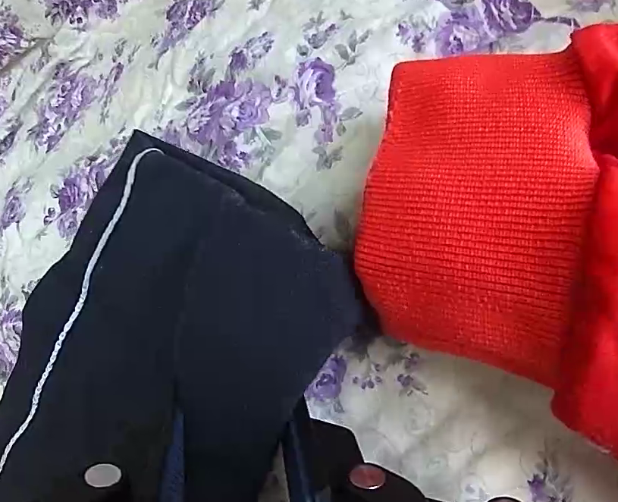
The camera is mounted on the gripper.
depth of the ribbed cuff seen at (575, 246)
Its depth is about 2.9 inches.

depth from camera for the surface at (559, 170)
3.0 inches.

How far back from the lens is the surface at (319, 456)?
Looks like 3.4 inches.

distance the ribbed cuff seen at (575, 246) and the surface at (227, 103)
5.4 inches

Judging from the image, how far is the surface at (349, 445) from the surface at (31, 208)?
Straight line: 8.9 inches.

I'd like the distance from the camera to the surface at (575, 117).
3.1 inches, roughly.

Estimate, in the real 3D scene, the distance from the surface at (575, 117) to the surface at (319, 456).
About 3.3 inches apart.

